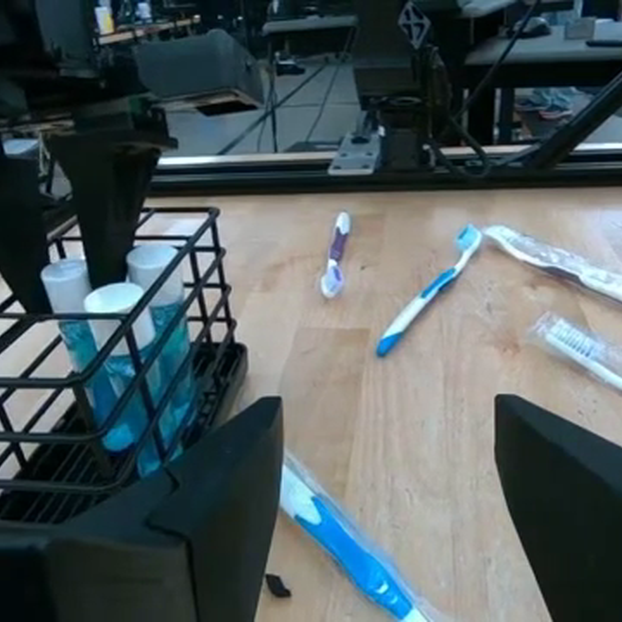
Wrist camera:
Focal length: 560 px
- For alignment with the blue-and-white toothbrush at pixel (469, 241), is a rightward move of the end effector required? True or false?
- True.
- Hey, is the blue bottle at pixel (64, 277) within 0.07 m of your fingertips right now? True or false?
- False.
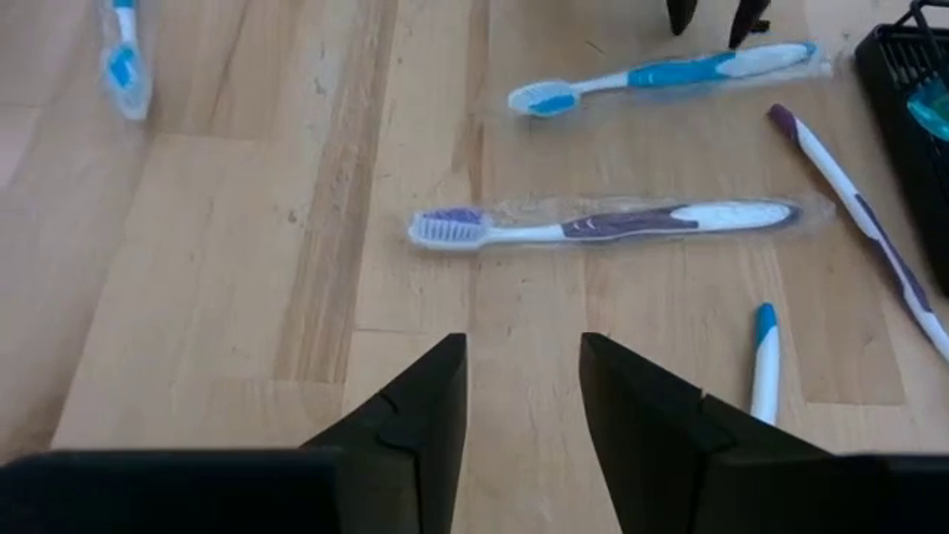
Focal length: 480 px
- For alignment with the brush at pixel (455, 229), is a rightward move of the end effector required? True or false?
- False.
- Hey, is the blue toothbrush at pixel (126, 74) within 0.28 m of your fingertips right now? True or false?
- True.
